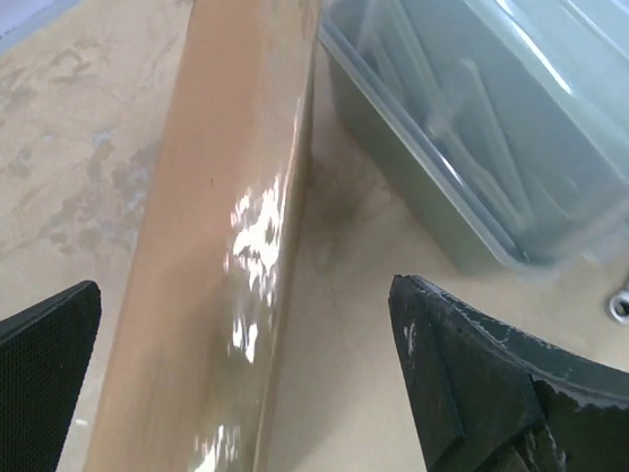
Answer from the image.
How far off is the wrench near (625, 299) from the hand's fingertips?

Around 12.9 inches, I'd say.

